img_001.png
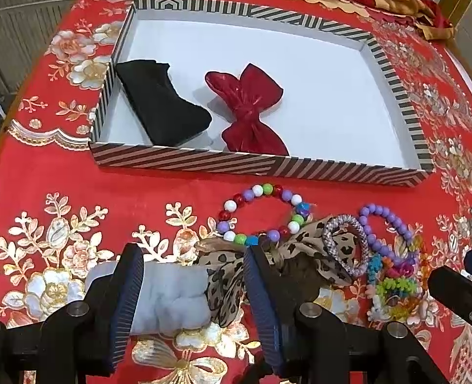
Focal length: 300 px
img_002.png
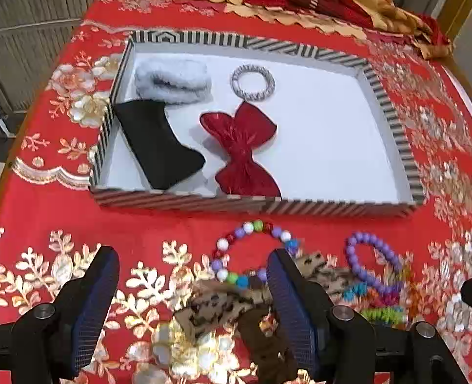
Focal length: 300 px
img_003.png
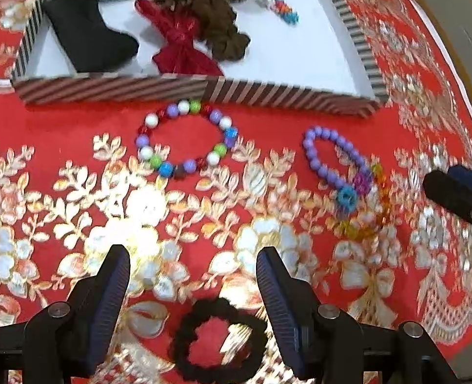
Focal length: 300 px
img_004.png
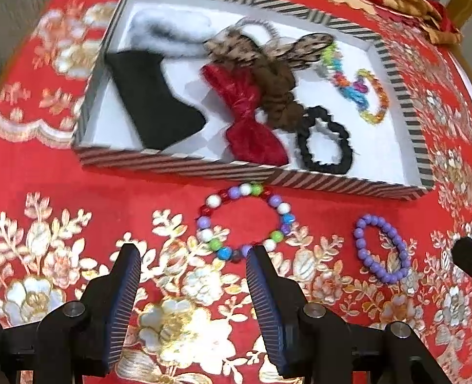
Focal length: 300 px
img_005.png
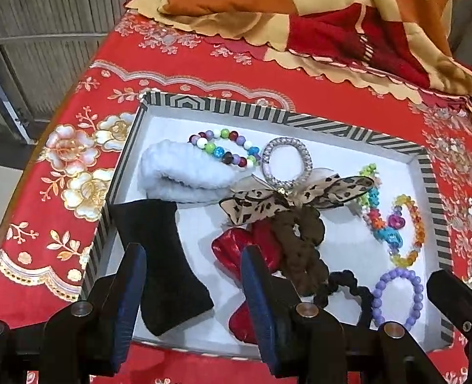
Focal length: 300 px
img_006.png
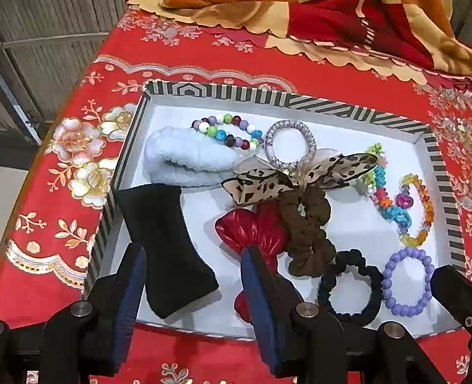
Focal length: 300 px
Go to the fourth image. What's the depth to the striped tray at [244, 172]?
220 mm.
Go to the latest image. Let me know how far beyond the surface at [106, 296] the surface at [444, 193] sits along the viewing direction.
183 mm.
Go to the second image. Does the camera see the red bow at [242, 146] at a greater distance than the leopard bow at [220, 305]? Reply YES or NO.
YES.
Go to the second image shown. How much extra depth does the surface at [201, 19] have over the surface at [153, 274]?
186 mm.
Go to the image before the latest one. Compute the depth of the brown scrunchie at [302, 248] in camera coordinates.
236 mm.
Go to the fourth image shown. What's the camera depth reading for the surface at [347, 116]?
303 mm.
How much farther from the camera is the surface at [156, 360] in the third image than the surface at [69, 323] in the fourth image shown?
106 mm.
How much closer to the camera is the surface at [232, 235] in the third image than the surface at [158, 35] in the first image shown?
105 mm.
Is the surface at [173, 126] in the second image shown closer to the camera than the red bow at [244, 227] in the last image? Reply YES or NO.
NO.
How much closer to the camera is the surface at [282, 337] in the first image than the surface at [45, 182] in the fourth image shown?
125 mm.
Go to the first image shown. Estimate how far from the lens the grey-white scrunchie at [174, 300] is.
173 mm.
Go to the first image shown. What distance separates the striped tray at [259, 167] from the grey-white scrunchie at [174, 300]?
125 mm.
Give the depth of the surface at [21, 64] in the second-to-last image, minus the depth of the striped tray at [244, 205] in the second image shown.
541 mm.
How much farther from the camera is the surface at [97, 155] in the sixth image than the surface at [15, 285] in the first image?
100 mm.
